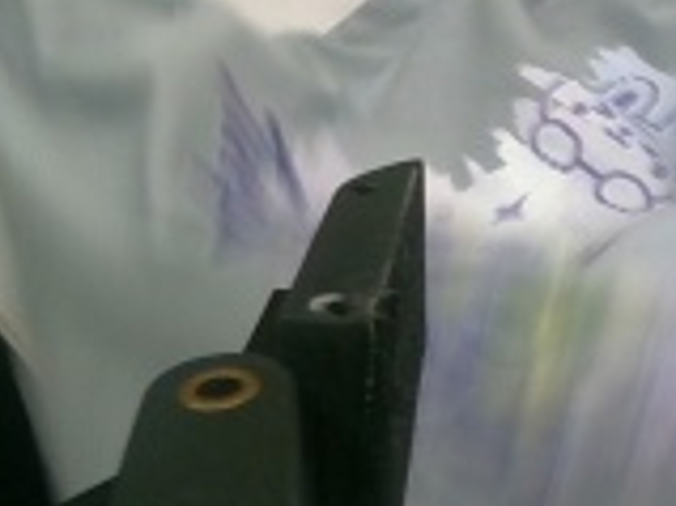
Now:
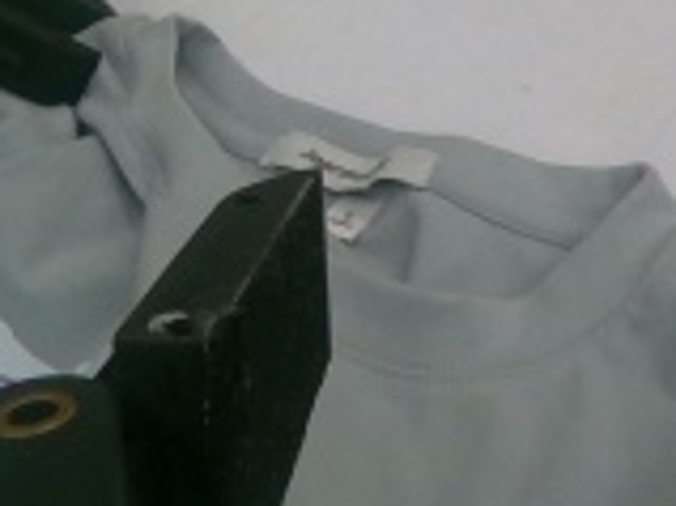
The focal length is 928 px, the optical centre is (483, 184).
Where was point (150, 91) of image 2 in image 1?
out of view
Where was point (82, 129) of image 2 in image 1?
out of view
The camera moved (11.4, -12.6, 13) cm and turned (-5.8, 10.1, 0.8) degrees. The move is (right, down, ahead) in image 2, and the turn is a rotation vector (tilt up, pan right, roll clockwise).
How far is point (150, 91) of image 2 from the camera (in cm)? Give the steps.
Same point in image 1: out of view, so can't triangulate
Estimated depth ≈ 26.1 cm
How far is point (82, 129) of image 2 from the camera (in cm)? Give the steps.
Same point in image 1: out of view, so can't triangulate
Estimated depth ≈ 26.6 cm
